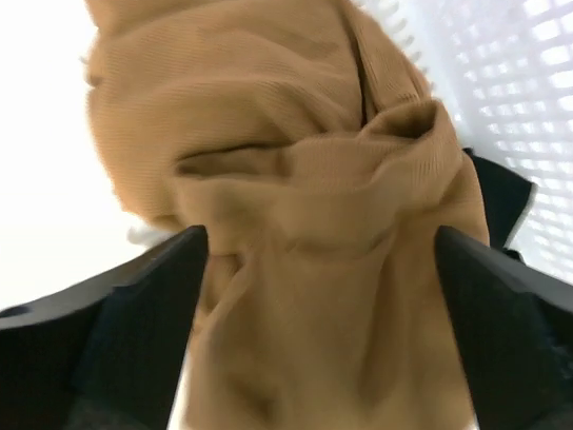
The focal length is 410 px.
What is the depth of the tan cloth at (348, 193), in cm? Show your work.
Actual size ≈ 15.2 cm
Endpoints: (117, 193), (479, 193)
Size in the image = 479 − 117 = 362 px
Depth = focal length × actual size / size in the image = 410 × 15.2 / 362 = 17.2 cm
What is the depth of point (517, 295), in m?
0.09
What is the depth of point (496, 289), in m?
0.10
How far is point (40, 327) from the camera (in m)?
0.07
